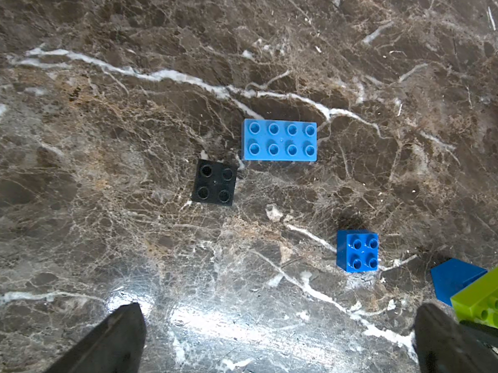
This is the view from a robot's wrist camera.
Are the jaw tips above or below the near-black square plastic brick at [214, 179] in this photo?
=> below
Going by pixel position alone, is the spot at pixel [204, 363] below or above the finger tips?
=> below
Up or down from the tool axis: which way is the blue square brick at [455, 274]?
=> down
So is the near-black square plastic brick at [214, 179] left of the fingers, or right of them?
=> left
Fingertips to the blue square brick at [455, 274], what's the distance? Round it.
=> about 26 centimetres
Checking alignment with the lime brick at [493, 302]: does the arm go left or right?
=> right
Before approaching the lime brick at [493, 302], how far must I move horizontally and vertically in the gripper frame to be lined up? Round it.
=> right by 18 centimetres, down by 11 centimetres
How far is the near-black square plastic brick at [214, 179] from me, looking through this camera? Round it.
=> about 22 centimetres
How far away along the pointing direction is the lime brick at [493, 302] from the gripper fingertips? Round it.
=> about 9 centimetres
